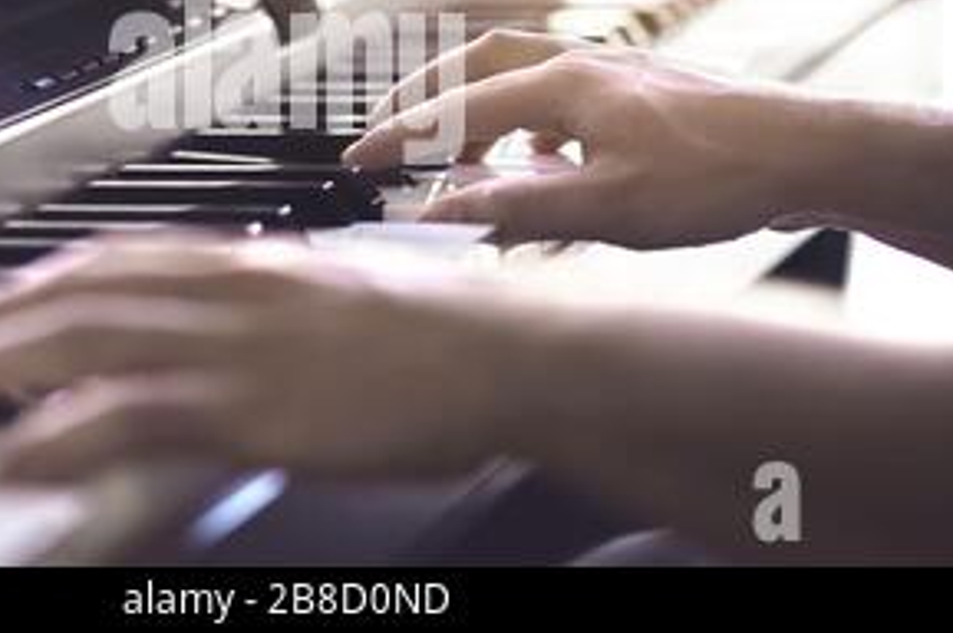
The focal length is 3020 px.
The black piano key @ (239, 192) appears at a camera distance of 85.1 cm.
